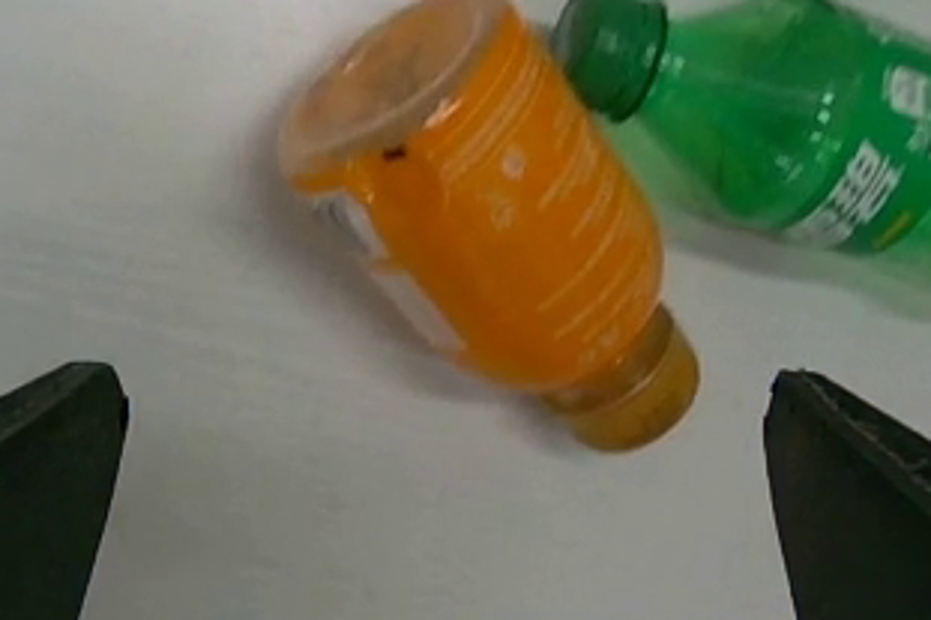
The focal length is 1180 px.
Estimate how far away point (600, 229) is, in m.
0.258
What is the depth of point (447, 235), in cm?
24.4
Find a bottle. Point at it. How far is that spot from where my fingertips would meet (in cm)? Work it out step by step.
Where the fingertips would meet: at (438, 395), depth ≈ 14.9 cm
Bottle: at (438, 145), depth ≈ 23.4 cm
Ahead = object depth - fingertip depth = 23.4 - 14.9 = 8.5 cm
Right of the fingertips ≈ -0.3 cm
Down from the fingertips ≈ -4.0 cm
Distance = √(ahead² + right² + down²) = √(8.5² + (-0.3)² + (-4.0)²) = 9.4 cm
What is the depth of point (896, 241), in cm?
29.5
